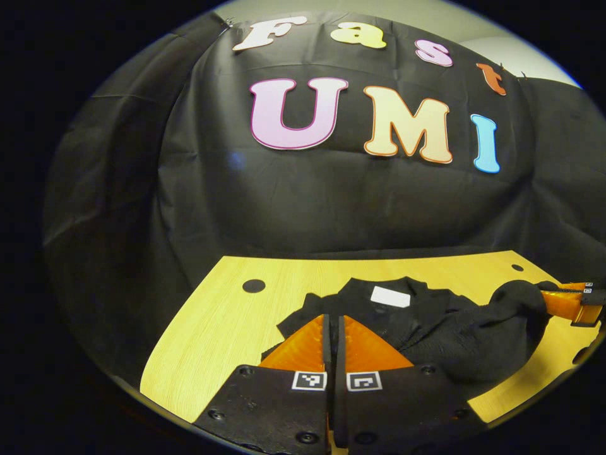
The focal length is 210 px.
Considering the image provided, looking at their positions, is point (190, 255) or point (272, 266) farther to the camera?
point (190, 255)

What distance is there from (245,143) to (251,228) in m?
0.30

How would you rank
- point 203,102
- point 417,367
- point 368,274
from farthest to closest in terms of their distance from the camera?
1. point 203,102
2. point 368,274
3. point 417,367

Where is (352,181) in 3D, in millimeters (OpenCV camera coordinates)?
(146, -160, 573)

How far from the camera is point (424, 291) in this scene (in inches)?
13.39

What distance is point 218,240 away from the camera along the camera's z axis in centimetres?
66.8

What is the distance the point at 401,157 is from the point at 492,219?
0.54 m

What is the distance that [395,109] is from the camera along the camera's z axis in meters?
0.49

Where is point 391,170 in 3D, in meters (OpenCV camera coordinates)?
(0.269, -0.204, 0.557)

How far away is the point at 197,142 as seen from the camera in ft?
1.86

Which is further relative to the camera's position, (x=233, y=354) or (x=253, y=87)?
(x=253, y=87)

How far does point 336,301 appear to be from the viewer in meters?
0.34

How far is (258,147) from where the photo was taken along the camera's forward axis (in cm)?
55.0

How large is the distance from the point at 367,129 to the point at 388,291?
51.8cm

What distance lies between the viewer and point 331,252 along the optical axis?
0.64 m

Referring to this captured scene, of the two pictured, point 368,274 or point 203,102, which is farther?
point 203,102

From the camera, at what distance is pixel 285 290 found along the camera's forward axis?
0.38 meters

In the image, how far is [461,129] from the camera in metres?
0.49

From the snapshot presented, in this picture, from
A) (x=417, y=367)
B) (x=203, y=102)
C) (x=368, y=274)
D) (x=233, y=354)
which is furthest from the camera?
(x=203, y=102)

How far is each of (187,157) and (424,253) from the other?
93.5cm

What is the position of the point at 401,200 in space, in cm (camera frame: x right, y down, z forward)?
(31.3, -10.0, 58.2)

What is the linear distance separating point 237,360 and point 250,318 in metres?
0.09

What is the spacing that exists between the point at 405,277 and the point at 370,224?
253 millimetres
